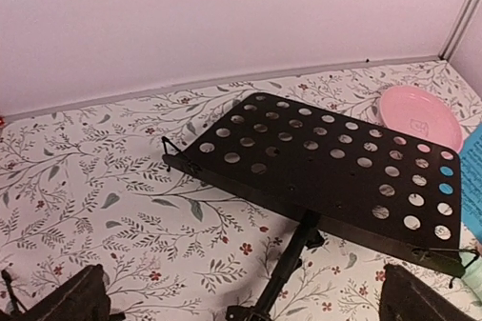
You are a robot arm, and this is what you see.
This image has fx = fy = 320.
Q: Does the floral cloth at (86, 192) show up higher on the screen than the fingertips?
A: Yes.
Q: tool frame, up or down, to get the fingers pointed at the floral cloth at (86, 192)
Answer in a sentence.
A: For pointing at the floral cloth at (86, 192), the required vertical shift in gripper coordinates is down.
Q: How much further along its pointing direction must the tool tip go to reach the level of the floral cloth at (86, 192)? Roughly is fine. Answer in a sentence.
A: The approach depth from the fingertips to the floral cloth at (86, 192) is about 30 centimetres.
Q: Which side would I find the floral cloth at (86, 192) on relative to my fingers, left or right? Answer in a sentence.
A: For alignment with the floral cloth at (86, 192), the direction of travel is left.
